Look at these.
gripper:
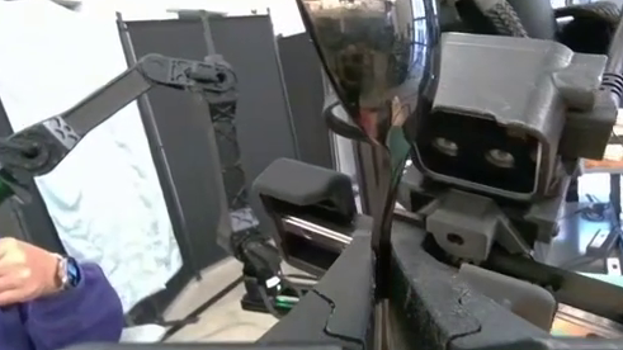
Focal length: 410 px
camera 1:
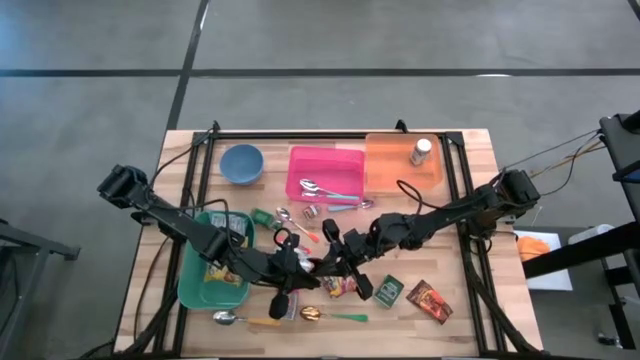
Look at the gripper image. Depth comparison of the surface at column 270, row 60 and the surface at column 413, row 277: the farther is the surface at column 270, row 60.
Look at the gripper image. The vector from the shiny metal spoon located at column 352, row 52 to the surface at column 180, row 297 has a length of 108 inches.
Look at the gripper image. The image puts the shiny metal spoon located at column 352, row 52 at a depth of 3 inches.
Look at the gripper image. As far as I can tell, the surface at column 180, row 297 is 102 inches from the camera.
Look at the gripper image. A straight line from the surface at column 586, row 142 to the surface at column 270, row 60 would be 110 inches long.
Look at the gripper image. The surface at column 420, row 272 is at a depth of 3 inches.
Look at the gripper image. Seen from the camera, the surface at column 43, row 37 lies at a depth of 80 inches.
